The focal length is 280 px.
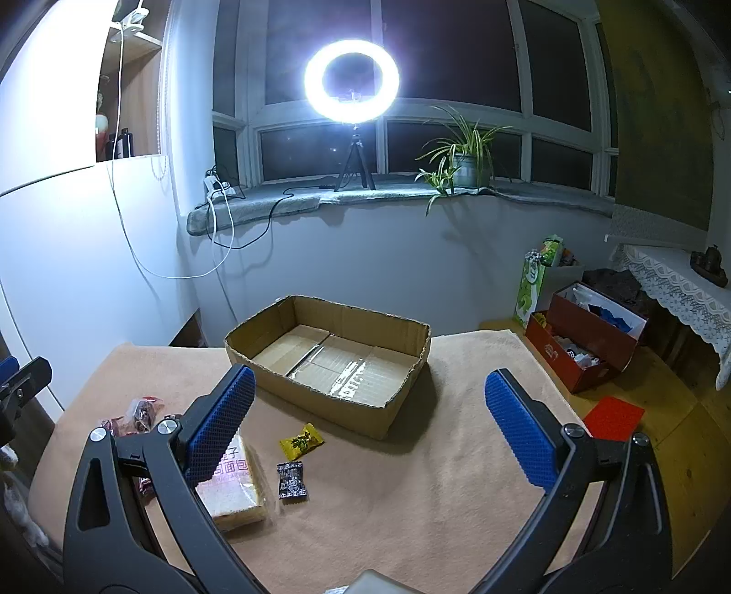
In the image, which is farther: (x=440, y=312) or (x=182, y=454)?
(x=440, y=312)

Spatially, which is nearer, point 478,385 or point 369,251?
point 478,385

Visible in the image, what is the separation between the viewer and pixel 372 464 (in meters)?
0.26

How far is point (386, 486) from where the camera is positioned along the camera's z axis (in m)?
0.23

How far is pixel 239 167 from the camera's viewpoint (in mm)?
1295

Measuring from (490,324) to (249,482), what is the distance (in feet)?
3.01

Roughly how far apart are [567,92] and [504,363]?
1990 millimetres

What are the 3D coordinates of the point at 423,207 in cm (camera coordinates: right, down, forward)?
(15.7, -22.8, 76.2)

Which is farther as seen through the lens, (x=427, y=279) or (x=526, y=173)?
(x=526, y=173)

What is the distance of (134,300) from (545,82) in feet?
7.47

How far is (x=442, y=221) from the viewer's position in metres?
0.78

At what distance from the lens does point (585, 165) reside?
1.41 metres

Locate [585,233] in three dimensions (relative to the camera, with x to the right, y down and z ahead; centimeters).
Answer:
(81.5, -20.7, 80.7)

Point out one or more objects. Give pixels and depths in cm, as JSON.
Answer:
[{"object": "bare cardboard box", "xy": [329, 398], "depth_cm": 27.3}, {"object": "yellow candy", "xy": [302, 441], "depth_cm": 27.8}]

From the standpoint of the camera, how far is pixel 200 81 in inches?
26.82

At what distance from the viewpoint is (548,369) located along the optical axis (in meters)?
0.68

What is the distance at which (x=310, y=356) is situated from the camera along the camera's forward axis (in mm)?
423

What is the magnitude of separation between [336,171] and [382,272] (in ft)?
2.87
